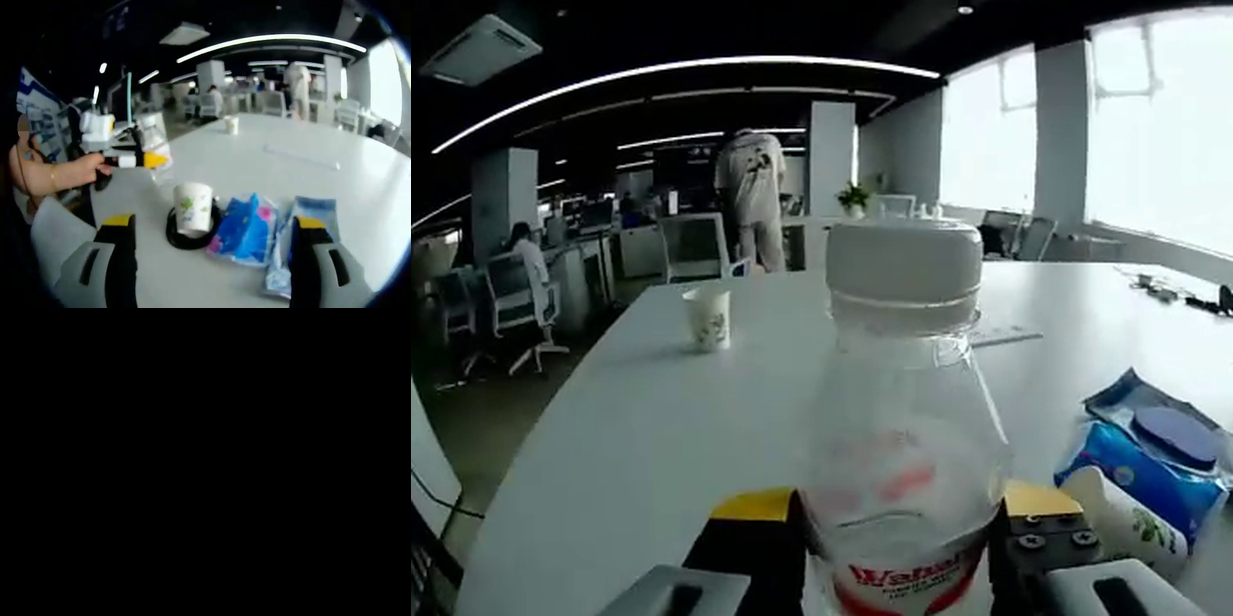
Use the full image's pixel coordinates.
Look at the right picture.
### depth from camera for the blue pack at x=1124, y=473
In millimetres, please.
Around 185 millimetres.

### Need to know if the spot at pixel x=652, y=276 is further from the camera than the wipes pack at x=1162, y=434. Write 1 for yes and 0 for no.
1

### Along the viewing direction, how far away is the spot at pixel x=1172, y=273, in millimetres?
Around 1142 millimetres.

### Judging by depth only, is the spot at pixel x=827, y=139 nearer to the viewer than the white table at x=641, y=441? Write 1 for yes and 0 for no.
0

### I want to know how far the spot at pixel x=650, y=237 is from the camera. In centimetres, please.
Around 438.7 centimetres.

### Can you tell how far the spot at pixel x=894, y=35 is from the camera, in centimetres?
Around 329.5 centimetres.

